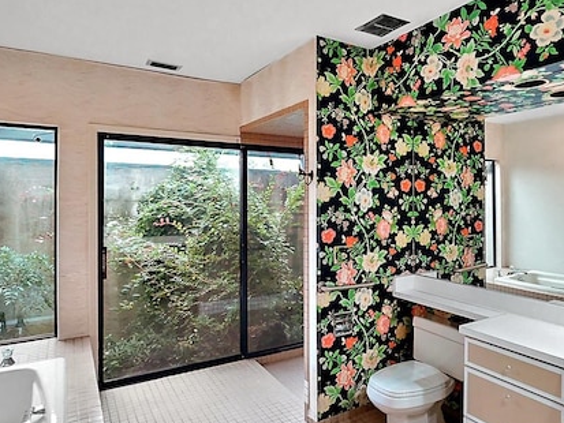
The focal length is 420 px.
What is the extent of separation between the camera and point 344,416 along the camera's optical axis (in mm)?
2809

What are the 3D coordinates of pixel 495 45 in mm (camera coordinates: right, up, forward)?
(1078, 838, 2025)

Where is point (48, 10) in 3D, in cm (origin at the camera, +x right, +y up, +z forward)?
(-127, 111, 247)

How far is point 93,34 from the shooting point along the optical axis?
281cm

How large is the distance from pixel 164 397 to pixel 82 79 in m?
2.46

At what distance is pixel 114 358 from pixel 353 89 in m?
2.78

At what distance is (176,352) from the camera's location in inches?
147

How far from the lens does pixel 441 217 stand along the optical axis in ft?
9.89

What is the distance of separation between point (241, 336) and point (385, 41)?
2796 mm

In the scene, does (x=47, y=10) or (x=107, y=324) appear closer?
(x=47, y=10)

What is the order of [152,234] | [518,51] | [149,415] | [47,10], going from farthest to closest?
[152,234] → [149,415] → [47,10] → [518,51]

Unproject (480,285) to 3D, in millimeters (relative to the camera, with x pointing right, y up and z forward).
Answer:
(1303, -489, 2652)

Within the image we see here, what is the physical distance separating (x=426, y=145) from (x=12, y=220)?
307 centimetres

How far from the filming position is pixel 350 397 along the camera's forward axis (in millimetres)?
2832

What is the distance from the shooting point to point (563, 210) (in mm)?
2205

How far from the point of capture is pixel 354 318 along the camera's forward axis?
284cm

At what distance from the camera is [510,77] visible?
196 cm

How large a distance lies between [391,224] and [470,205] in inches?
22.3

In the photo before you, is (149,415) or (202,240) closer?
(149,415)

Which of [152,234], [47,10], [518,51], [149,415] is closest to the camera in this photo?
[518,51]

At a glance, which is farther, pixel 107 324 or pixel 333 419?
pixel 107 324

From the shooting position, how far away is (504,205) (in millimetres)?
2573

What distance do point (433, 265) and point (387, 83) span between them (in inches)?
53.1
